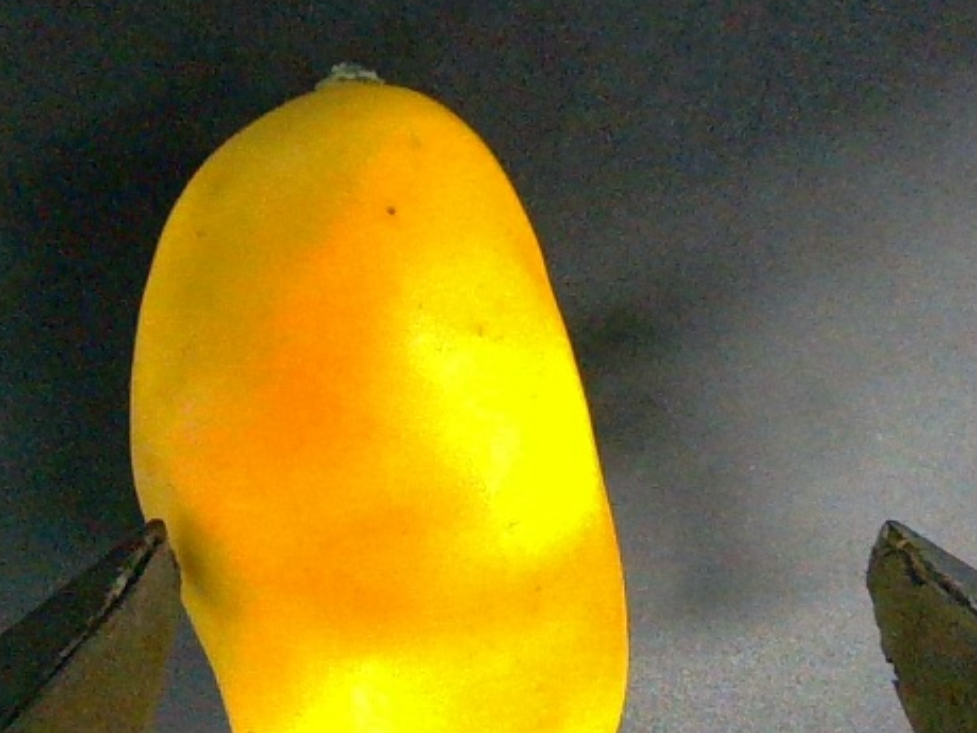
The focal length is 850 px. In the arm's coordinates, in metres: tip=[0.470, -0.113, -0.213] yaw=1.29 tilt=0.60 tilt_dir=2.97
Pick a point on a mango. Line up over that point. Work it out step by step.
Mango: at (383, 468)
Spot straight below the gripper: (502, 542)
Error right in the image ~ -0.013 m
Error up in the image ~ 0.009 m
Image right, in the arm's axes = (cos(yaw), sin(yaw)) = (cos(1.29), sin(1.29)) = (0.277, 0.961)
Image up, in the arm's axes = (-sin(yaw), cos(yaw)) = (-0.961, 0.277)
Move = error right * image right + error up * image up = -0.013 * (0.277, 0.961) + 0.009 * (-0.961, 0.277) = (-0.012, -0.010) m
Goal = tip + move = (0.470, -0.113) + (-0.012, -0.010) = (0.458, -0.123) m
Length of the move = sqrt((-0.012)**2 + (-0.010)**2) = 0.016 m
Already lined up (within 0.02 m)? 0.016 < 0.02, so yes
